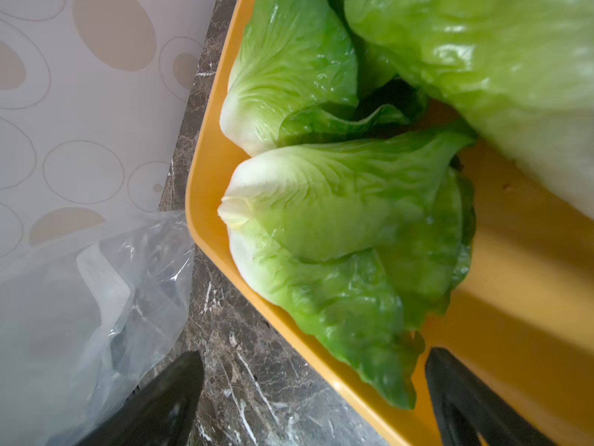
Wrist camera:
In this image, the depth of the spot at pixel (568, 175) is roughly 8.0 cm.
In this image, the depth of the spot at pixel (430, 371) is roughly 9.1 cm.
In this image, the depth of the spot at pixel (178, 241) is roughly 41.7 cm.
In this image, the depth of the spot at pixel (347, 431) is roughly 19.7 cm.
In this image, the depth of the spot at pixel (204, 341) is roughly 33.9 cm.
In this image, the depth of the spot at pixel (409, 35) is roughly 8.6 cm.
